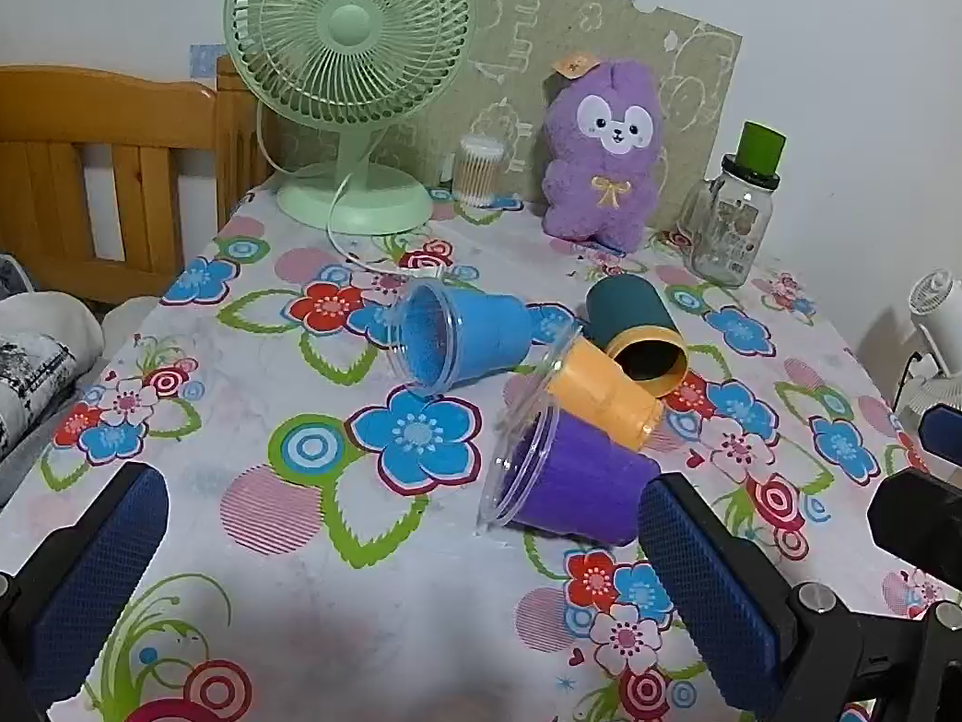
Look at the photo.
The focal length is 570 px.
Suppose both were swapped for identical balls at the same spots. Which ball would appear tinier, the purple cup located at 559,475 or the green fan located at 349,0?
the green fan
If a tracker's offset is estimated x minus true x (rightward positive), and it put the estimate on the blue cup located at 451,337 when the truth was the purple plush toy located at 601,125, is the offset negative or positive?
negative
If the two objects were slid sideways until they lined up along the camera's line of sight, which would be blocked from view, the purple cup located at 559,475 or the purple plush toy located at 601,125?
the purple plush toy
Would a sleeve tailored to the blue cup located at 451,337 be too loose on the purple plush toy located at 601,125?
no
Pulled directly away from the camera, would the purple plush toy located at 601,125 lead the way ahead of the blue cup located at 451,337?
yes
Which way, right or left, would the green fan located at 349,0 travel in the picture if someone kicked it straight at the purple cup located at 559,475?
right
